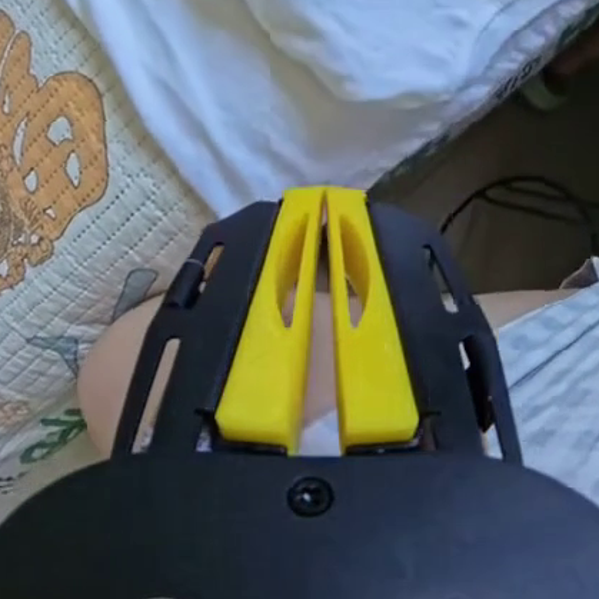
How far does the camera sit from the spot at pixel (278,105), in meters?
0.211 m
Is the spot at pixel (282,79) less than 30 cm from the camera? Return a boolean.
true
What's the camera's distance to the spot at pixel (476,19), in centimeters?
19.7 cm
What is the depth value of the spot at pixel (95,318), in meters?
0.275 m
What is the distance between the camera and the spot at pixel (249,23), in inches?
7.6 in
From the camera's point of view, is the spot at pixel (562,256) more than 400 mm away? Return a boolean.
true
